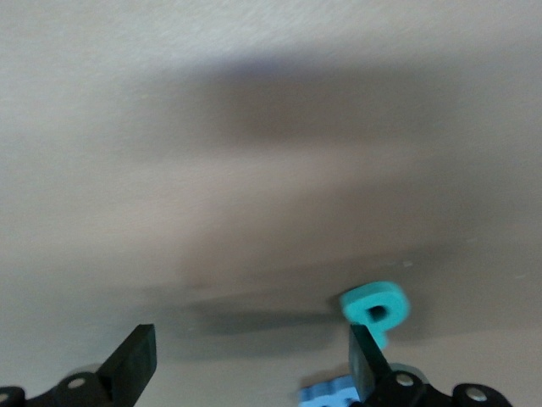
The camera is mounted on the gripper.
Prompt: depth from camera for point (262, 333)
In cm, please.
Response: 15.9 centimetres.

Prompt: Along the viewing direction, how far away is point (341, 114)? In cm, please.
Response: 11.6 centimetres.

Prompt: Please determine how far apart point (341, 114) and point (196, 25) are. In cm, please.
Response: 5.7 centimetres.

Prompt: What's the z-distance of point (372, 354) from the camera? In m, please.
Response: 0.121 metres.

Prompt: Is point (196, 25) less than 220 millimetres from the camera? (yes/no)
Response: Yes.

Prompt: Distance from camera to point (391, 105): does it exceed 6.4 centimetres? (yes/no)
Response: Yes.

